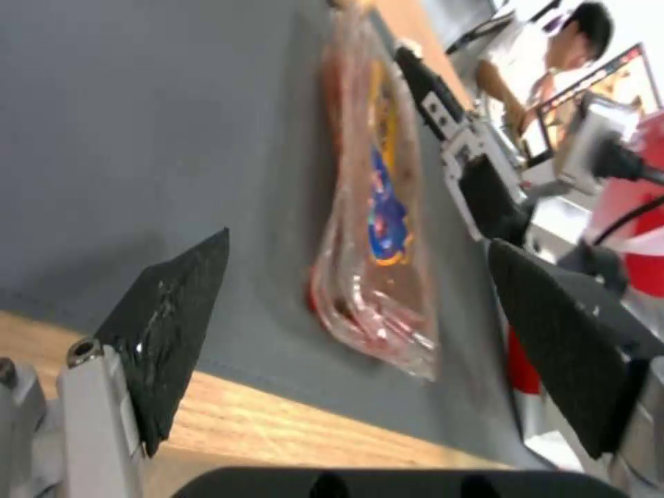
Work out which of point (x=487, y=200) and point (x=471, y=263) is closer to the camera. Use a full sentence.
When point (x=487, y=200) and point (x=471, y=263) are compared by distance to the camera, the closer is point (x=487, y=200).
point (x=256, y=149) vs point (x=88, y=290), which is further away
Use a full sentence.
Given point (x=256, y=149) and point (x=88, y=290), the farther one from the lens is point (x=256, y=149).
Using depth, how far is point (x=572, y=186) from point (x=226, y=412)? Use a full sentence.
The distance from point (x=572, y=186) to point (x=226, y=412) is 0.221 m.
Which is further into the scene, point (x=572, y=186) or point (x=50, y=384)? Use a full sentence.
As for point (x=572, y=186) and point (x=50, y=384), the farther away is point (x=572, y=186).
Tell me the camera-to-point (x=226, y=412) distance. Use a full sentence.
From where the picture was taken, point (x=226, y=412) is about 0.121 m away.
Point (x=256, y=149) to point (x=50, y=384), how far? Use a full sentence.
The segment joining point (x=256, y=149) and point (x=50, y=384) has a length of 0.110 m.
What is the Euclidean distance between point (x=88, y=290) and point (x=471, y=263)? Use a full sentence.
The Euclidean distance from point (x=88, y=290) to point (x=471, y=263) measures 0.372 m.
